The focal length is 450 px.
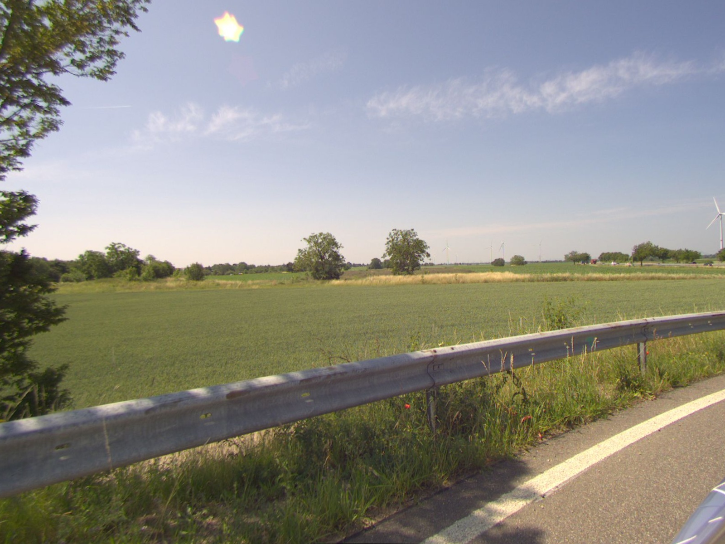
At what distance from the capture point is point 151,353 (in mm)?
21316

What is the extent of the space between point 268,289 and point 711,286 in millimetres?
55285

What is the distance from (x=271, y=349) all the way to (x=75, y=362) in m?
8.32

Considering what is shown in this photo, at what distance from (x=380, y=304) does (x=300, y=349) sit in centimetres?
2049

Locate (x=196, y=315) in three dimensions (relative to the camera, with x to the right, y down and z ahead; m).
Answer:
(-13.64, 3.43, 37.17)

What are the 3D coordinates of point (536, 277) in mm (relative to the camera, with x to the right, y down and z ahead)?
(27601, 872, 71197)

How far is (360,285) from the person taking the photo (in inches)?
2659

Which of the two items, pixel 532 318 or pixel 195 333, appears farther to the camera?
pixel 532 318

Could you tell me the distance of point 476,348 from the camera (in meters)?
19.7

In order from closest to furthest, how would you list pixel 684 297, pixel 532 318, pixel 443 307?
pixel 532 318, pixel 443 307, pixel 684 297

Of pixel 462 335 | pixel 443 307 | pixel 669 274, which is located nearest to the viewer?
pixel 462 335

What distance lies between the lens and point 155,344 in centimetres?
2391

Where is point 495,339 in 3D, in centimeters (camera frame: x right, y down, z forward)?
(633, 312, 2143)

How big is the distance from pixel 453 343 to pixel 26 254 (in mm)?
17626

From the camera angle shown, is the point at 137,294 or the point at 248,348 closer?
the point at 248,348

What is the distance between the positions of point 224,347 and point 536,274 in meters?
59.9

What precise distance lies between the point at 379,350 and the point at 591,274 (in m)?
61.5

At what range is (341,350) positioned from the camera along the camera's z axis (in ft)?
67.4

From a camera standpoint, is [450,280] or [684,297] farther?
[450,280]

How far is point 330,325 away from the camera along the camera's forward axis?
28.7 metres

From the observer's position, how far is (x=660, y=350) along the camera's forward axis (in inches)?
303

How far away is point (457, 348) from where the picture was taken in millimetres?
19599

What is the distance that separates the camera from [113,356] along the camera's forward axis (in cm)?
2084
